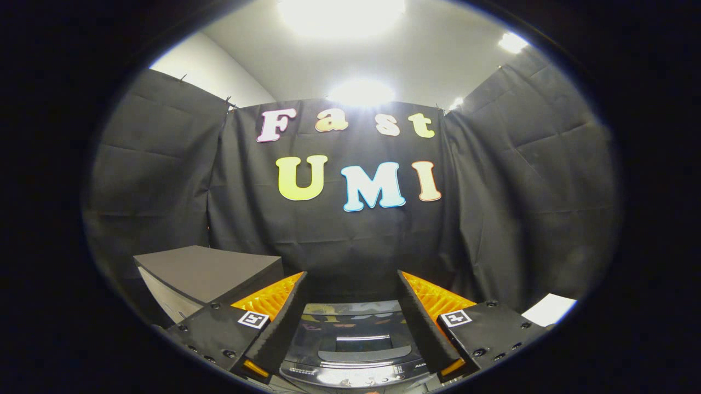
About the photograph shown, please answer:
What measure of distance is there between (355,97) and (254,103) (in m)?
1.567

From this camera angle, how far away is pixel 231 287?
21.0 centimetres

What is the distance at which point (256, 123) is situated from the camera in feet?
3.495

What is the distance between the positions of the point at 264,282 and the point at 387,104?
58.40 inches

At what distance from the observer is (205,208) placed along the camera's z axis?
0.827m

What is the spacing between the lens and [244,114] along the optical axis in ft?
3.405

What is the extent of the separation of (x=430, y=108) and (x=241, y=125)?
153.4 centimetres

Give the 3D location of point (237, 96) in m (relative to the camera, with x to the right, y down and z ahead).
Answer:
(-1.382, -1.460, 1.358)

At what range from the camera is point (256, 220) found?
3.176 feet

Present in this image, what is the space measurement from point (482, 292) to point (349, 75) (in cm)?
299.4

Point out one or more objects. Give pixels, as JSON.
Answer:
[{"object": "washing machine", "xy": [353, 350]}]

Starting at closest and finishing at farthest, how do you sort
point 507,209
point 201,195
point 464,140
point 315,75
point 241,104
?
point 507,209 < point 201,195 < point 464,140 < point 241,104 < point 315,75

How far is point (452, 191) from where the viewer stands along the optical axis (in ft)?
3.401

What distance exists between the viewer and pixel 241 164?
38.83 inches

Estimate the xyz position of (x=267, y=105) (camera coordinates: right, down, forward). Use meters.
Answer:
(-0.716, -0.929, 1.107)

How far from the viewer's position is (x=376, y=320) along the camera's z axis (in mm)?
405

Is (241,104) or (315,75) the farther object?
(315,75)

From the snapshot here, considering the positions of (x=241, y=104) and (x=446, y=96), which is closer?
(x=241, y=104)
